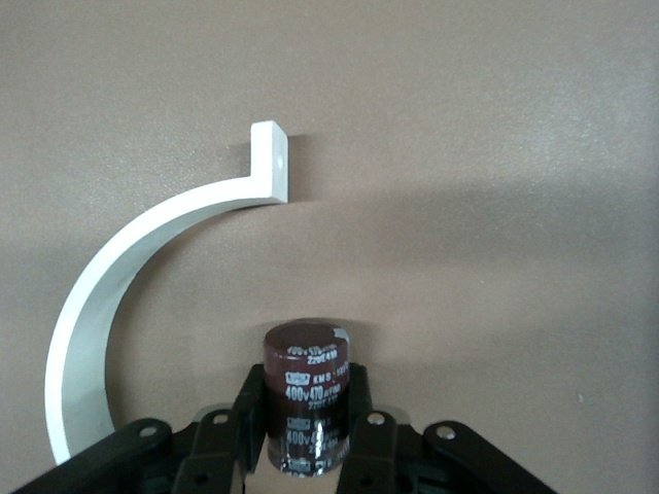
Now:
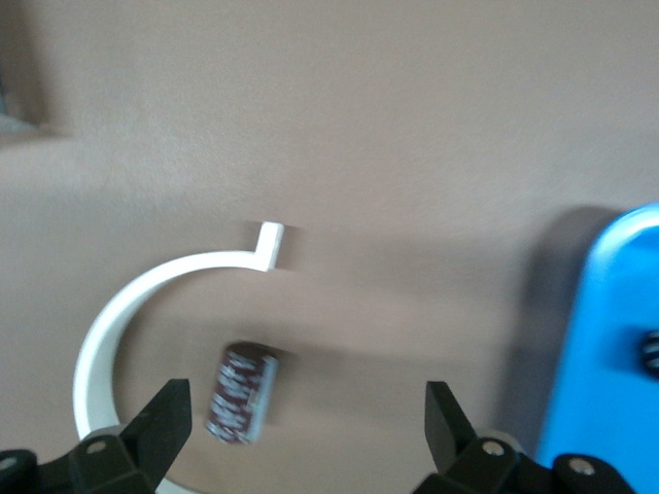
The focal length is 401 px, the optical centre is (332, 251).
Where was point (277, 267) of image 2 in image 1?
[292, 199]
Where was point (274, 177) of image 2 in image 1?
[256, 71]
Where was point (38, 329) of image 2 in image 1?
[2, 364]
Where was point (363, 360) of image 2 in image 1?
[449, 308]
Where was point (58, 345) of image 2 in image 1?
[31, 379]
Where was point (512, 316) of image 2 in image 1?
out of view
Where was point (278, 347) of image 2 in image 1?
[321, 316]
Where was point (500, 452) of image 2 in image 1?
on the gripper
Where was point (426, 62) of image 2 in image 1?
out of view
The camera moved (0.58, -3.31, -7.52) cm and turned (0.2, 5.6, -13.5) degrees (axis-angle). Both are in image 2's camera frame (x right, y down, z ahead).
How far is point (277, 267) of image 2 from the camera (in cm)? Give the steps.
Match in image 1: (292, 199)
Lens distortion: small
Corrected for the turn = (292, 199) rotated by (-0.2, -5.6, 13.5) degrees = (266, 187)
Parallax in y = 187 - 267 = -80 px
Pixels from centre = 187 - 251 = -64 px
Depth = (focal length · move down - pixels from centre · move ahead) / parallax = (401 · (-3.31) - (-64) · (-7.52)) / (-80) = (-1327.31 - 481.28) / (-80) = -1808.59 / (-80) = 22.6 cm
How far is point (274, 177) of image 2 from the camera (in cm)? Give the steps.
Match in image 1: (256, 71)
Lens distortion: small
Corrected for the turn = (256, 71) rotated by (-0.2, -5.6, 13.5) degrees = (260, 52)
Parallax in y = 52 - 177 = -125 px
Pixels from centre = 52 - 251 = -199 px
Depth = (focal length · move down - pixels from centre · move ahead) / parallax = (401 · (-3.31) - (-199) · (-7.52)) / (-125) = (-1327.31 - 1496.48) / (-125) = -2823.79 / (-125) = 22.6 cm
